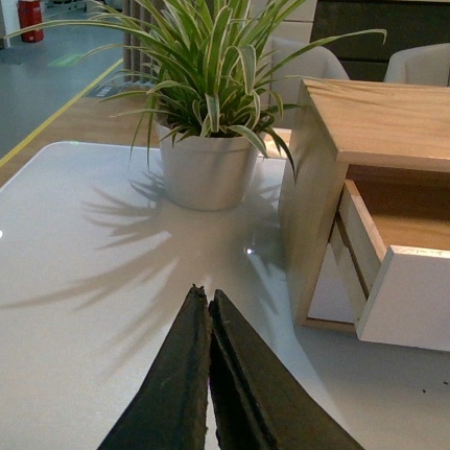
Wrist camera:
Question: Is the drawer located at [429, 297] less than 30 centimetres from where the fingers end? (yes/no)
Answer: Yes

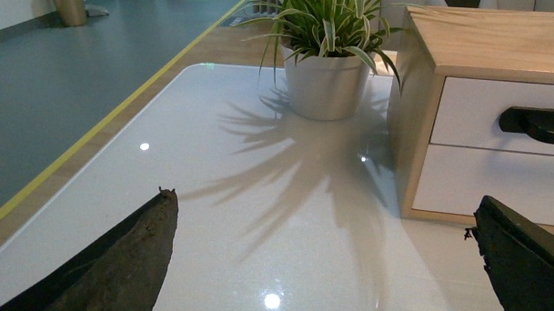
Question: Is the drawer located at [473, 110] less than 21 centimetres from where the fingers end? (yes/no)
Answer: No

